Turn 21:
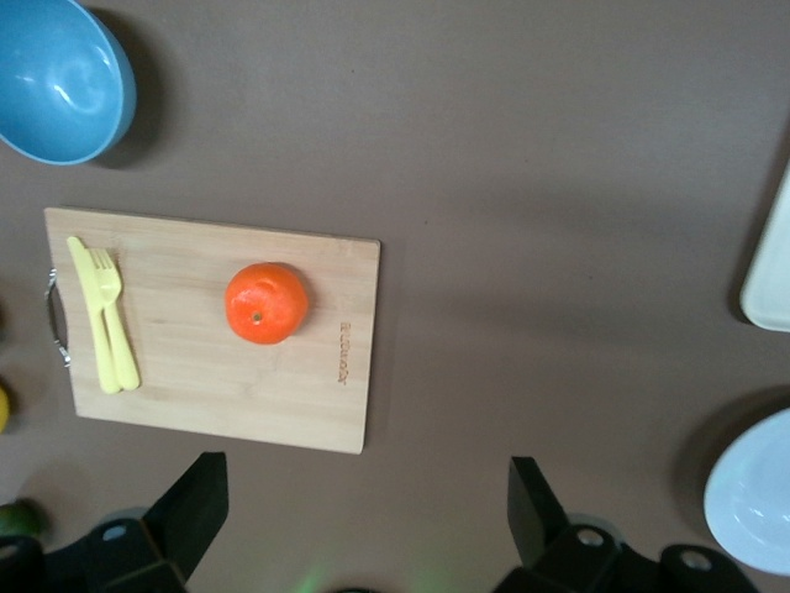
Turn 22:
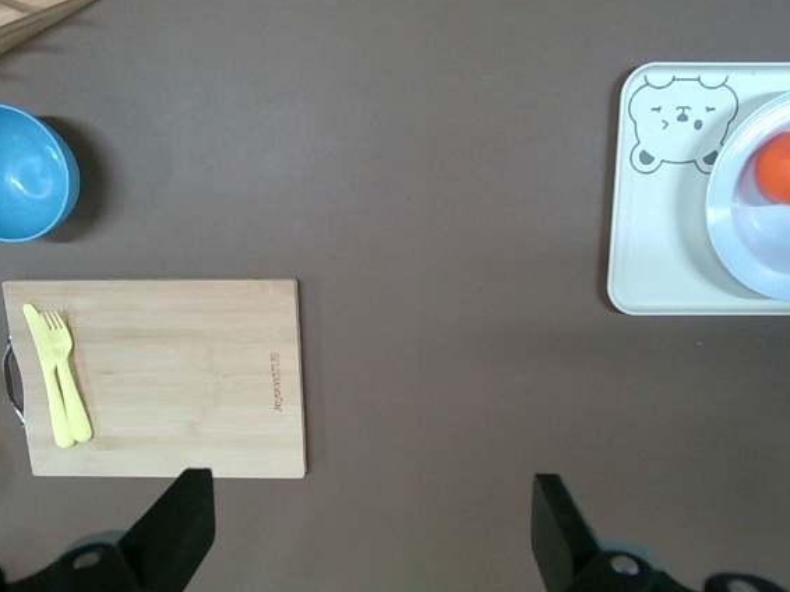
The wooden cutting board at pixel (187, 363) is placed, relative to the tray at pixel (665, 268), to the left in this shot.
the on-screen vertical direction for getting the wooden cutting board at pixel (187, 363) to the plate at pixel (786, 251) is up
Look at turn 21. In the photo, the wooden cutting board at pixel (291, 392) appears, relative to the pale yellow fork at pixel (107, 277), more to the right.
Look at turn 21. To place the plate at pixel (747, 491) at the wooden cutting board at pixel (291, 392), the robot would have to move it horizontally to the left in the image.
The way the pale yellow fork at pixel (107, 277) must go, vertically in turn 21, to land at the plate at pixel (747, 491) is down.
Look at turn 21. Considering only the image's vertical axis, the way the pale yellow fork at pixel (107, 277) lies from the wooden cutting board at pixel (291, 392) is up.
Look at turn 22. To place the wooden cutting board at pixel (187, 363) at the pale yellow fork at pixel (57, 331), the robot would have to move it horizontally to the left in the image.
